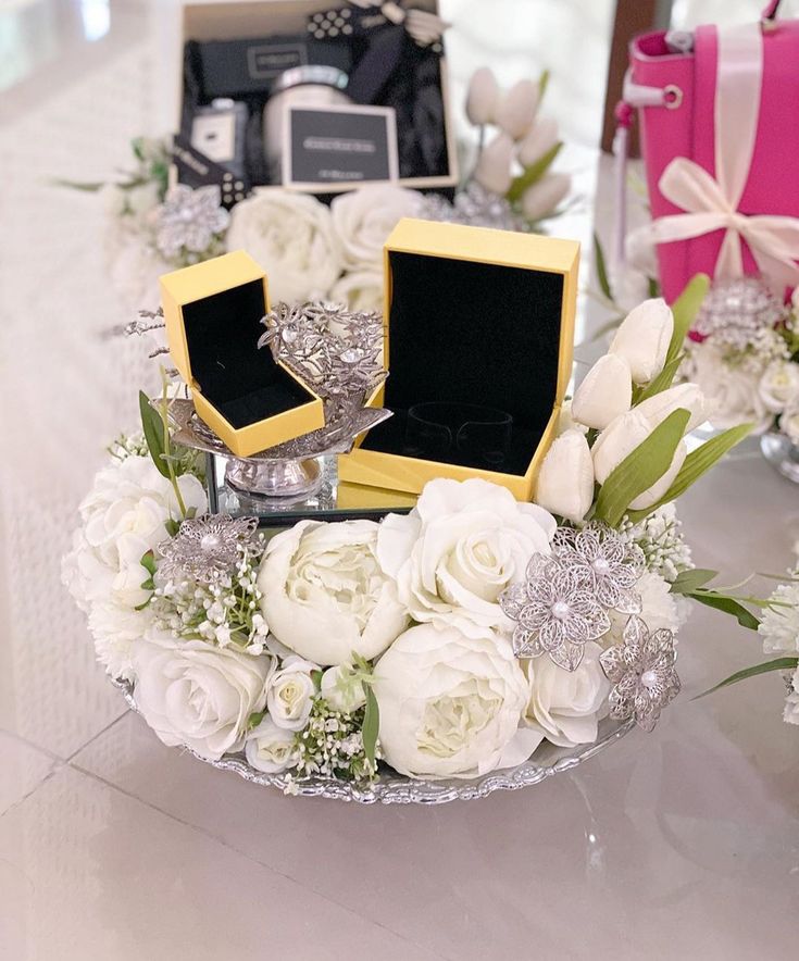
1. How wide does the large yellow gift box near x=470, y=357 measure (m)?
About 0.106 meters.
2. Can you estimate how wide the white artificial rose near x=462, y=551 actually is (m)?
Something like 0.083 meters.
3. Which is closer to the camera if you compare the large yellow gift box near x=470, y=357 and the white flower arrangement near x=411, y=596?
It's the white flower arrangement.
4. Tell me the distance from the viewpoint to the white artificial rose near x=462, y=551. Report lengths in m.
Roughly 0.857 meters.
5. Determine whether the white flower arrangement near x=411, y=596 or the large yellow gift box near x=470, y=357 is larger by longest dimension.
The white flower arrangement is bigger in reality.
